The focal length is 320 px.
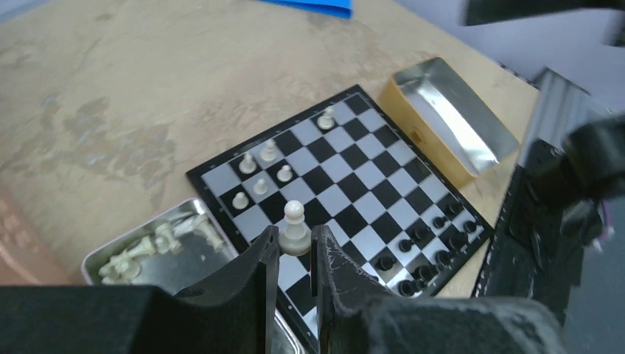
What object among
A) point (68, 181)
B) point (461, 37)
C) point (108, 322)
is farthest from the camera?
point (461, 37)

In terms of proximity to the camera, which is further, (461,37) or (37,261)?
(461,37)

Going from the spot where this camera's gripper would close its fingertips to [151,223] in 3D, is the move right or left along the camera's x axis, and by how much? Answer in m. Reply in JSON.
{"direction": "left", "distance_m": 0.153}

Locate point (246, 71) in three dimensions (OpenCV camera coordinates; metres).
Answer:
(-0.104, -0.159, 0.467)

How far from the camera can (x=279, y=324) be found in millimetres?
70

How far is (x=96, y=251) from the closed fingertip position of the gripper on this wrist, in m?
0.232

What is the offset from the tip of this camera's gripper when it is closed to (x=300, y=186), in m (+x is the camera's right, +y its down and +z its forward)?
(-0.013, -0.017, 0.236)

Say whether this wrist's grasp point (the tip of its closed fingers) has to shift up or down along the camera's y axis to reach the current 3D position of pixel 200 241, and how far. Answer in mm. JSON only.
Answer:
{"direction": "down", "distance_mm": 42}

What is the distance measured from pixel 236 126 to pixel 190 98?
75 millimetres

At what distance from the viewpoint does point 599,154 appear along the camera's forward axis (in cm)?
35.8

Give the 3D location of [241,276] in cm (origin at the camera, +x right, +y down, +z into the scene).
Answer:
(-2.0, 2.6, 8.5)

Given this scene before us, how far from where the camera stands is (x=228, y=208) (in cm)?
35.4

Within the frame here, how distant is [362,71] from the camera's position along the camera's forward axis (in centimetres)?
51.9

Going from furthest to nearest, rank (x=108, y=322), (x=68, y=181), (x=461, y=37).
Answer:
(x=461, y=37) → (x=68, y=181) → (x=108, y=322)

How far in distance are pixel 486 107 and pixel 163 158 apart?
0.457m

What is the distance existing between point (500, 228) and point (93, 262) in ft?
1.565

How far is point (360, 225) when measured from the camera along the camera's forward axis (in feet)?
1.242

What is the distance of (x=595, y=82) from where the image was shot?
59.6cm

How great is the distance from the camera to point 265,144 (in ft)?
1.309

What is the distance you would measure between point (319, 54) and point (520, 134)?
0.364m

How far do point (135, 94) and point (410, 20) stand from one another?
50.2cm

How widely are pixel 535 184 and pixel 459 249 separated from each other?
0.174 m

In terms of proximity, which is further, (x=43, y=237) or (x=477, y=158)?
(x=477, y=158)

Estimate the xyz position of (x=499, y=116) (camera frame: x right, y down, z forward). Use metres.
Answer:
(0.312, -0.109, 0.540)

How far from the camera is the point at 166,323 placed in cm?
3.2

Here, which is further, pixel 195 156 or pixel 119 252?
pixel 195 156

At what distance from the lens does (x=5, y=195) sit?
0.324 meters
